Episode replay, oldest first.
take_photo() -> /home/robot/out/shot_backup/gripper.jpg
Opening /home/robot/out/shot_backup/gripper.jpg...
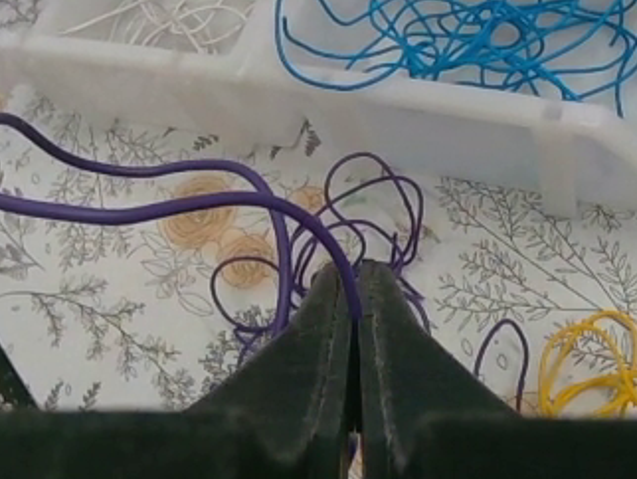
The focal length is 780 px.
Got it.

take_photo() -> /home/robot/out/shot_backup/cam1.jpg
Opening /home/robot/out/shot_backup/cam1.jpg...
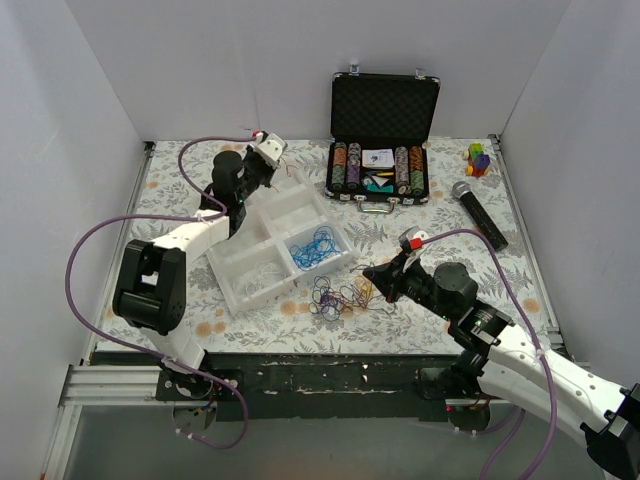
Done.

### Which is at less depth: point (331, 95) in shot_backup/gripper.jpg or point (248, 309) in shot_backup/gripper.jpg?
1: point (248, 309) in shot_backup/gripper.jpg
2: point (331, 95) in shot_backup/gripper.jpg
2

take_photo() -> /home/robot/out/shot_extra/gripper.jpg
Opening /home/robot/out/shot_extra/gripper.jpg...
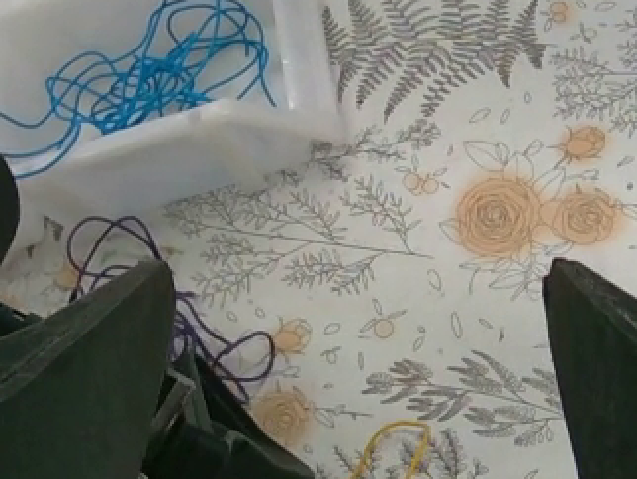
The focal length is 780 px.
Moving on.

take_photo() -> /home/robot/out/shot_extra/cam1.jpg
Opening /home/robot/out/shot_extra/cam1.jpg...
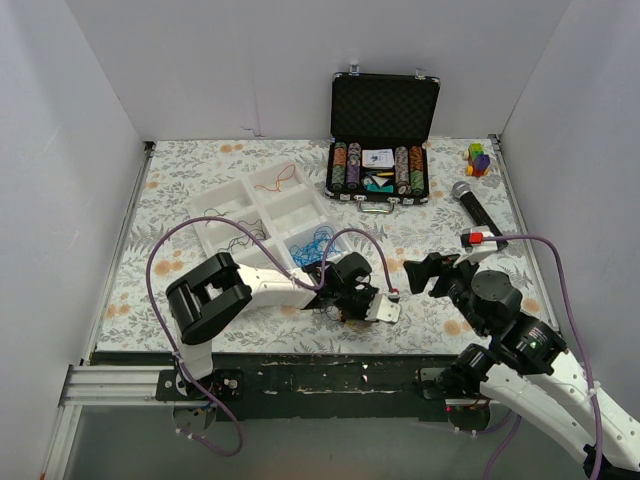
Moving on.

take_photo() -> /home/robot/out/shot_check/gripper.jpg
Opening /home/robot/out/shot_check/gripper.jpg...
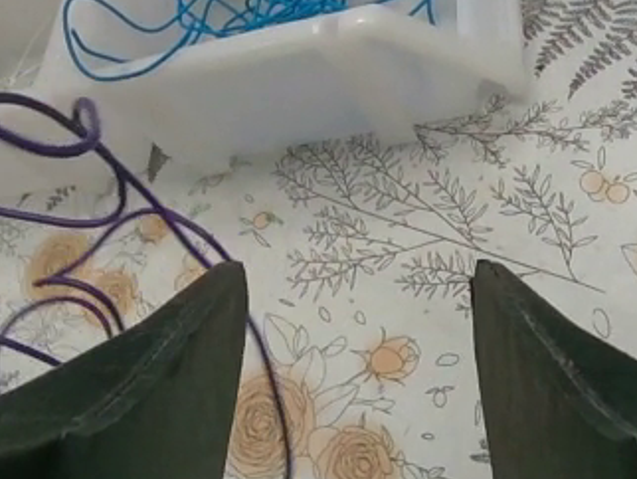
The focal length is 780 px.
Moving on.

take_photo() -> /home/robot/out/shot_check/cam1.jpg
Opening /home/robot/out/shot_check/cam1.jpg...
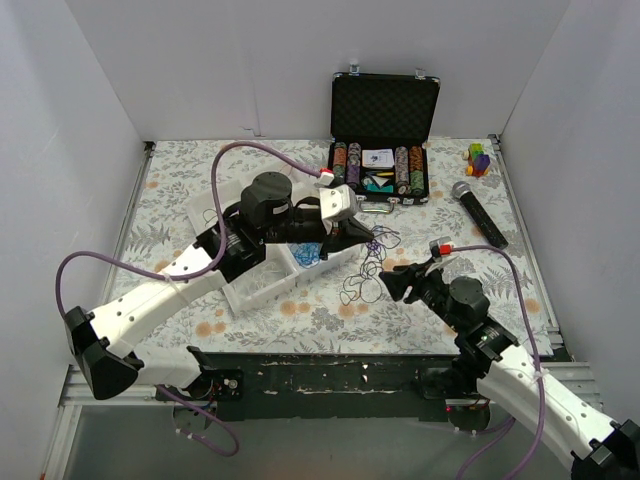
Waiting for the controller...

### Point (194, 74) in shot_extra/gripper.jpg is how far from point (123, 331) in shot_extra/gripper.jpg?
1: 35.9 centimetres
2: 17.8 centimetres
1

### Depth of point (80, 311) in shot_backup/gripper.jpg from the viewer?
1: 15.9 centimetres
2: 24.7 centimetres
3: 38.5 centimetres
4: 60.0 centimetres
3

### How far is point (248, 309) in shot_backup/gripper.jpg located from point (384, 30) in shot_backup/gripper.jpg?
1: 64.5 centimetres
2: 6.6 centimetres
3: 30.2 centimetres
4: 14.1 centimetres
4

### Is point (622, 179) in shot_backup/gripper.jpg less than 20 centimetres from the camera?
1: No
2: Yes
1

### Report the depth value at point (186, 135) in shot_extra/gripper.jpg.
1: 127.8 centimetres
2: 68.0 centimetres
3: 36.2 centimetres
3

